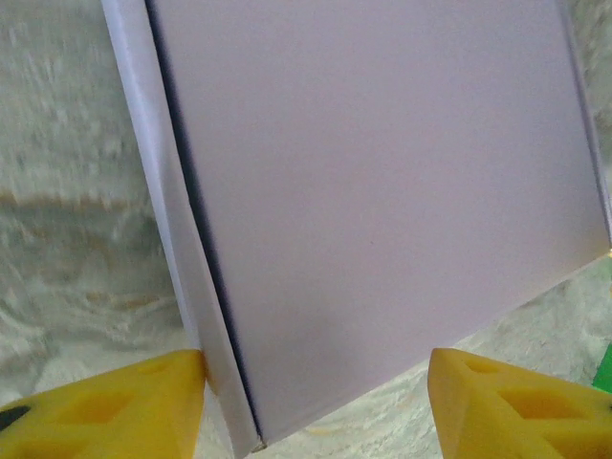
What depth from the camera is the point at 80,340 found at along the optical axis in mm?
129

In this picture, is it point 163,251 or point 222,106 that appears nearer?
point 222,106

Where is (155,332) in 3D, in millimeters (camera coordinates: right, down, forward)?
(-59, 39, 141)

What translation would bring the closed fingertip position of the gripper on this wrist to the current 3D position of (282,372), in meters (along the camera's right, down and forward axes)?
(-0.008, 0.001, 0.003)

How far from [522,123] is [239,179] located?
12.7 cm

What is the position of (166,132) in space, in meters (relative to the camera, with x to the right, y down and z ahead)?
(-0.034, -0.023, 0.087)

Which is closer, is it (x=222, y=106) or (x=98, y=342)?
(x=222, y=106)

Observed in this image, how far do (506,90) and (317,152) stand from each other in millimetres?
97

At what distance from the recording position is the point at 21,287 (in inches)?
4.65

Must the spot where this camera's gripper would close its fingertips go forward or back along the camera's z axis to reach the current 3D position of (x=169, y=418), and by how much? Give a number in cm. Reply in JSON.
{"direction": "back", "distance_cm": 2.0}

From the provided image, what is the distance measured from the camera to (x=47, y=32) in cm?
11.3

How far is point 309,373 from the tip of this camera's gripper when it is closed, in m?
0.007

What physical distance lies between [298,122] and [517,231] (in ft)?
0.34

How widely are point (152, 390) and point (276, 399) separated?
0.04m

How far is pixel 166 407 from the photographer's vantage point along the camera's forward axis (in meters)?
0.07

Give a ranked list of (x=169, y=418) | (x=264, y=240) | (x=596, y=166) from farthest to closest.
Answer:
1. (x=596, y=166)
2. (x=264, y=240)
3. (x=169, y=418)

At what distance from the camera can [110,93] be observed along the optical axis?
4.86 inches

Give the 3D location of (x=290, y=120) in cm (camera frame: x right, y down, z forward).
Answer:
(-0.6, -3.0, 10.1)

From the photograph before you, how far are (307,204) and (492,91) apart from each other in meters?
0.10

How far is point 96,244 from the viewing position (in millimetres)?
127

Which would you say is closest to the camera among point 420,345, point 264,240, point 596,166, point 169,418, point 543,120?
point 169,418

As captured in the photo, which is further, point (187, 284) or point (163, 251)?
point (163, 251)

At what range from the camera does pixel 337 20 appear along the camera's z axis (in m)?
0.11

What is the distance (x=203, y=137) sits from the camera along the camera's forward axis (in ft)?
0.30

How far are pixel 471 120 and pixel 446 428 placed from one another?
107 millimetres

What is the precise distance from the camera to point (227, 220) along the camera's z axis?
92 millimetres

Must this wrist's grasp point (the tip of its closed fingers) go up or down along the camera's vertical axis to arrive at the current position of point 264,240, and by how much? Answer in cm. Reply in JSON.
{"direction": "up", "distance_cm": 3.2}
